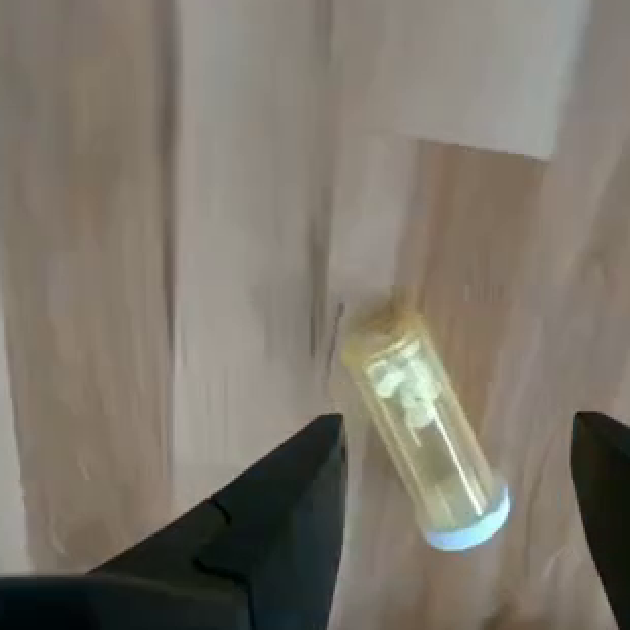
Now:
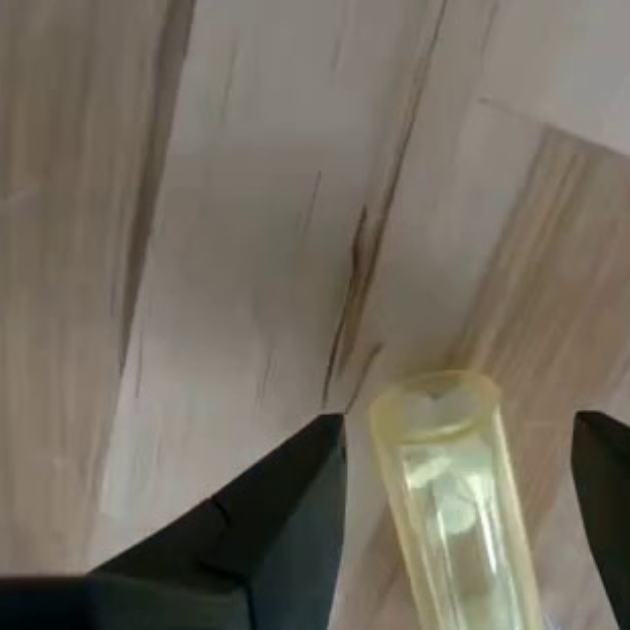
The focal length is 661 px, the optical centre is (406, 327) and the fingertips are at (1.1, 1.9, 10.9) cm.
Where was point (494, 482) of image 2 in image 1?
[438, 385]
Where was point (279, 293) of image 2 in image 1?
[268, 286]
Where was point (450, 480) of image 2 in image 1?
[407, 388]
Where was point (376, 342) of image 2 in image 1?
[339, 304]
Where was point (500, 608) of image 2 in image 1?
[463, 479]
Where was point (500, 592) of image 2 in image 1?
[461, 469]
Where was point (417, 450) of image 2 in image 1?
[379, 368]
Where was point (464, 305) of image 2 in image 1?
[393, 269]
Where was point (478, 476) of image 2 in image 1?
[425, 383]
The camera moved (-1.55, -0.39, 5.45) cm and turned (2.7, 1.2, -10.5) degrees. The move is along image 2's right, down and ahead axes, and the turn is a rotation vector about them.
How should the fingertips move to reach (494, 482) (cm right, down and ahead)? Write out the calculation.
Match in image 1: (438, 385)
Lens distortion: small
Corrected for the turn = (438, 385) rotated by (-2.7, -1.2, 10.5) degrees = (410, 420)
Disparity in x = 410 - 494 = -84 px
Pixels from centre = 410 - 406 = 4 px
Depth = (focal length × move right - pixels from centre × move ahead) / disparity = (661 × (-1.55) - 4 × 5.45) / (-84) = (-1024.55 - 21.8) / (-84) = -1046.35 / (-84) = 12.5 cm
Right of the camera = (x - centre x) × depth / focal length = (494 - 406) × 12.5 / 661 = 1.7 cm
Down from the camera = (y - centre y) × depth / focal length = (482 - 327) × 12.5 / 661 = 2.9 cm
Offset = (right, down, depth) - fingertips = (1.7, 2.9, 12.5) - (1.1, 1.9, 10.9) = (0.6, 1.0, 1.6) cm
Between the fingers? maybe
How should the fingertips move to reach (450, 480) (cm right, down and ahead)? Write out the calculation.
Match in image 1: (407, 388)
Lens distortion: small
Corrected for the turn = (407, 388) rotated by (-2.7, -1.2, 10.5) degrees = (379, 417)
Disparity in x = 379 - 450 = -71 px
Pixels from centre = 379 - 406 = -27 px
Depth = (focal length × move right - pixels from centre × move ahead) / disparity = (661 × (-1.55) - (-27) × 5.45) / (-71) = (-1024.55 - (-147.15)) / (-71) = -877.4 / (-71) = 12.4 cm
Right of the camera = (x - centre x) × depth / focal length = (450 - 406) × 12.4 / 661 = 0.8 cm
Down from the camera = (y - centre y) × depth / focal length = (480 - 327) × 12.4 / 661 = 2.9 cm
Offset = (right, down, depth) - fingertips = (0.8, 2.9, 12.4) - (1.1, 1.9, 10.9) = (-0.3, 1.0, 1.5) cm
Between the fingers? maybe
